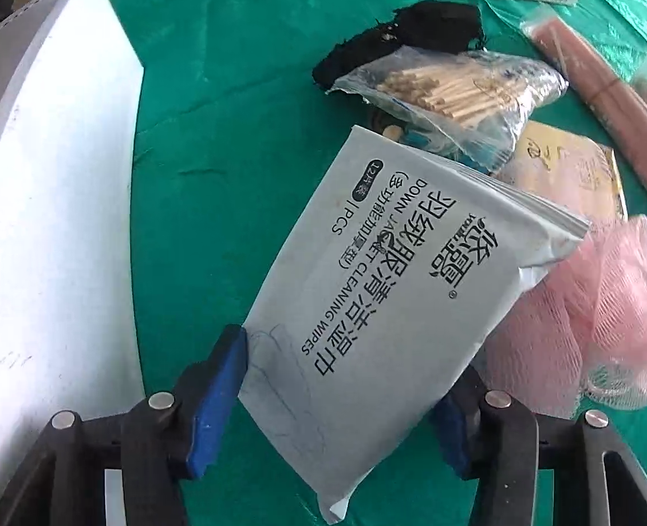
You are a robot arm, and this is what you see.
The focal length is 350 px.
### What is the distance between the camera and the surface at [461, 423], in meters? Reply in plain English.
Along the camera's viewing axis, the surface at [461, 423] is 0.072 meters out.

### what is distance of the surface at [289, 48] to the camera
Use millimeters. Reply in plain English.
In camera coordinates, the surface at [289, 48] has a depth of 209 millimeters.

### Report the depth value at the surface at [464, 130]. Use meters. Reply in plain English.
From where the picture was taken, the surface at [464, 130] is about 0.117 meters away.

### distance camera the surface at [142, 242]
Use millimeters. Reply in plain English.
The distance from the camera to the surface at [142, 242] is 169 millimeters.

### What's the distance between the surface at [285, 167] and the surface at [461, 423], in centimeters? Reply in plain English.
Between the surface at [285, 167] and the surface at [461, 423], the distance is 14.6 centimeters.

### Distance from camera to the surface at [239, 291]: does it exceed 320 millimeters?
no

